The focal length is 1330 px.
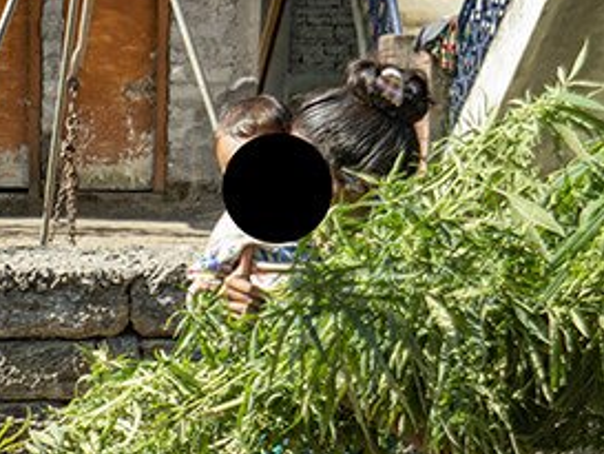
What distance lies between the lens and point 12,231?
1020cm

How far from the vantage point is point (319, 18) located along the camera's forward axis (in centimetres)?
1467

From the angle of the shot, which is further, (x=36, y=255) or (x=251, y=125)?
(x=36, y=255)

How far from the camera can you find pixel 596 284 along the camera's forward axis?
5.33 feet

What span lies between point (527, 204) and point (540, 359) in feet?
0.62

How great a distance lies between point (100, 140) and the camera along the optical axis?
1219cm

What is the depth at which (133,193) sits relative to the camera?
40.2ft

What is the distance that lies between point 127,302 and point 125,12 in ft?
29.7

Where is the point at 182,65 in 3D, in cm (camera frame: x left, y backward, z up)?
(110, -1221, 147)

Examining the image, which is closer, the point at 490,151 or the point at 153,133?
the point at 490,151

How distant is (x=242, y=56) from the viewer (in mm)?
12099

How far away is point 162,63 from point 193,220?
1.57 m

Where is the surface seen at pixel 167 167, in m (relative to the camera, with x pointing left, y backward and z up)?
(1.24, -12.23, 0.55)

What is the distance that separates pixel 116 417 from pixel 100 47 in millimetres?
10577

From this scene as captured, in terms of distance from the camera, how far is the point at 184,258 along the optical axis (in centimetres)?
358

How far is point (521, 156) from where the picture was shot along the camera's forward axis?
1828 mm

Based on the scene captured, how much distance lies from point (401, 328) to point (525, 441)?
0.92 feet

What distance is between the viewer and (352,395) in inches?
63.6

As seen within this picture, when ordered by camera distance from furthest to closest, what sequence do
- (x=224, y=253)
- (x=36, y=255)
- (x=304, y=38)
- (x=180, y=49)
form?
(x=304, y=38)
(x=180, y=49)
(x=36, y=255)
(x=224, y=253)

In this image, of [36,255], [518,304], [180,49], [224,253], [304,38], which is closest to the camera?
[518,304]

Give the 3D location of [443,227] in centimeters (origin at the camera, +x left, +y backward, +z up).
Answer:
(-17, -168, 0)

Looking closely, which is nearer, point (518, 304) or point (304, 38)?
point (518, 304)

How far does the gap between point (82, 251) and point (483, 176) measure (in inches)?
81.1
